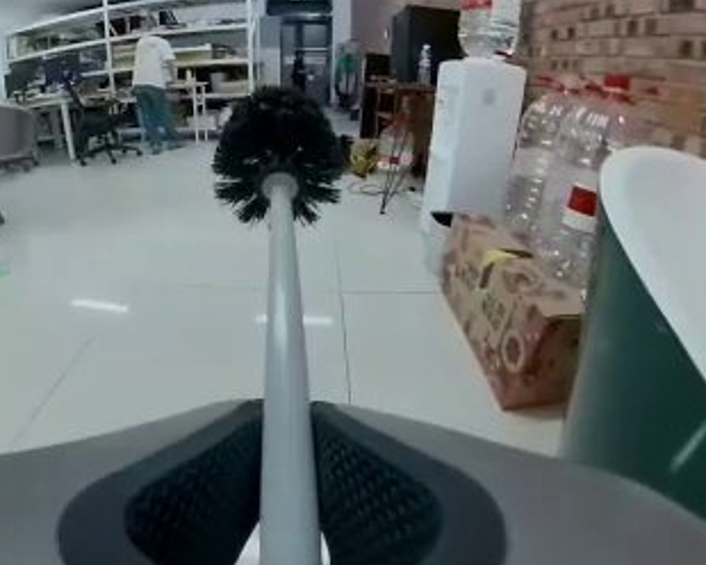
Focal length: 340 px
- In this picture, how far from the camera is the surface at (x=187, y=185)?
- approx. 2.27 meters
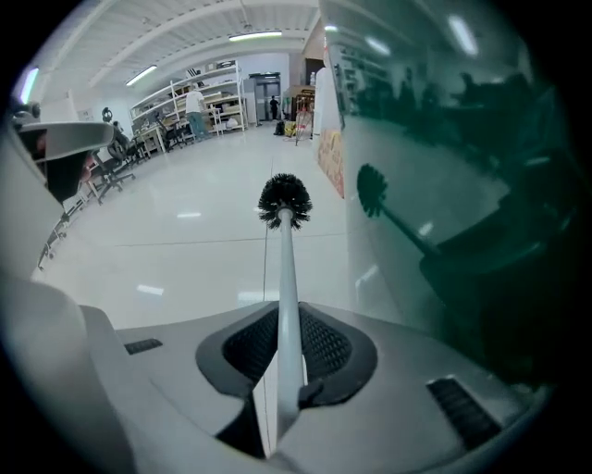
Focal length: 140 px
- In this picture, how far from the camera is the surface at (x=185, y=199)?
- approx. 0.71 meters
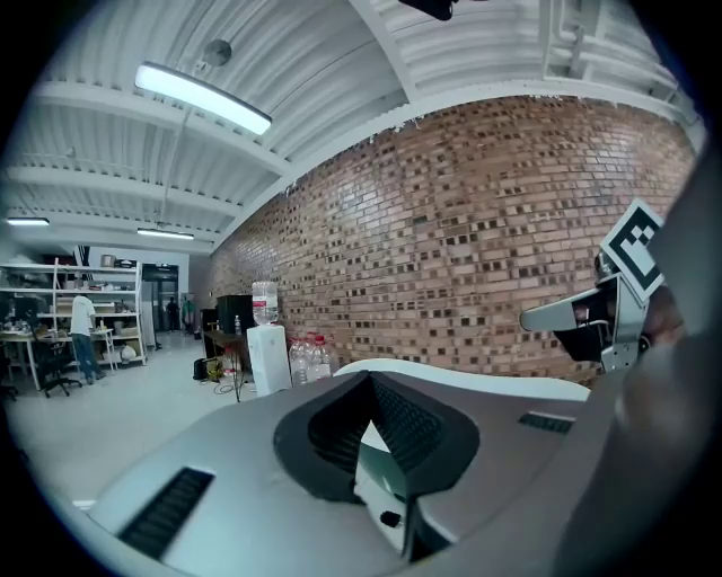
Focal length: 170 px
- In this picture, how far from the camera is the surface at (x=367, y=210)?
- approx. 1.24 meters
